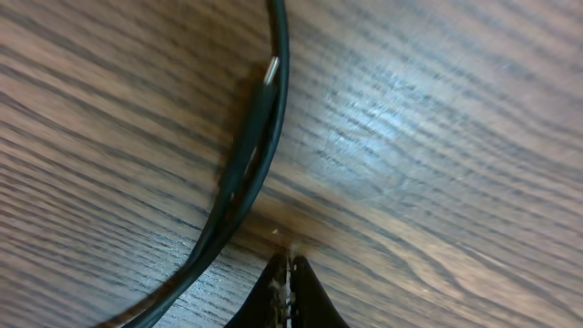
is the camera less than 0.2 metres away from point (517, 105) yes
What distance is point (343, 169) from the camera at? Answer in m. 0.099 metres or so.
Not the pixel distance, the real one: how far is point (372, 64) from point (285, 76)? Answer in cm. ~2.8 centimetres
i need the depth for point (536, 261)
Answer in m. Point (536, 261) sits about 0.110 metres away.
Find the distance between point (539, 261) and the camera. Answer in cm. It's roughly 11.0 centimetres from the lens.
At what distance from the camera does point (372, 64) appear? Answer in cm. Its depth is about 9.2 centimetres.
